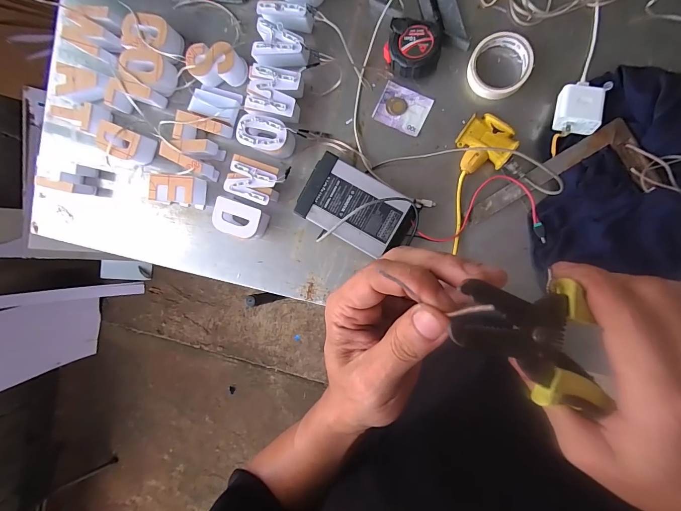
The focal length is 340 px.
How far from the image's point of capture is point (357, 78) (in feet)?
1.853

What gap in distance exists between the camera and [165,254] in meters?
0.648

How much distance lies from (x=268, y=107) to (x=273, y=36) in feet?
0.369

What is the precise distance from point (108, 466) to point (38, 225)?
1.557 m

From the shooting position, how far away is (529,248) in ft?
1.751

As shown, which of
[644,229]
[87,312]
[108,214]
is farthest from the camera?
[87,312]

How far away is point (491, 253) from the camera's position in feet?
1.809

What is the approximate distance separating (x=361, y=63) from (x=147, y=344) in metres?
1.522

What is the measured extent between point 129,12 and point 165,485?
1879 mm

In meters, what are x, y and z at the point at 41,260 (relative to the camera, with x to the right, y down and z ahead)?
(-1.142, 0.018, 1.281)

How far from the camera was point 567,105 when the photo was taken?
0.475 metres

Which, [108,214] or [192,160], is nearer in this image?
[192,160]

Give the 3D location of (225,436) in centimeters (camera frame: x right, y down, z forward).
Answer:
(-50.8, 79.9, 148.2)

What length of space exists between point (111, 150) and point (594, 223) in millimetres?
801

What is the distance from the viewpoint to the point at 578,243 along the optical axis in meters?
0.506

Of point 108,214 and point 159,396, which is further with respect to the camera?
point 159,396

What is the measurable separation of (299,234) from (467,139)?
314 mm

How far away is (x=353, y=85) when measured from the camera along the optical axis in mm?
569

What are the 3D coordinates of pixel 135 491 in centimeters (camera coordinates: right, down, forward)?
(-98.7, 113.7, 161.5)

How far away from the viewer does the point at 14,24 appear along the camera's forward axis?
1104 millimetres

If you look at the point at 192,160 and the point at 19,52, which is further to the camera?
the point at 19,52

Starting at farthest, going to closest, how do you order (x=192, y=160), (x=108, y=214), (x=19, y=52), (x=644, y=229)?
(x=19, y=52)
(x=108, y=214)
(x=192, y=160)
(x=644, y=229)

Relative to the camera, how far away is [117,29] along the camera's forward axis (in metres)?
0.604
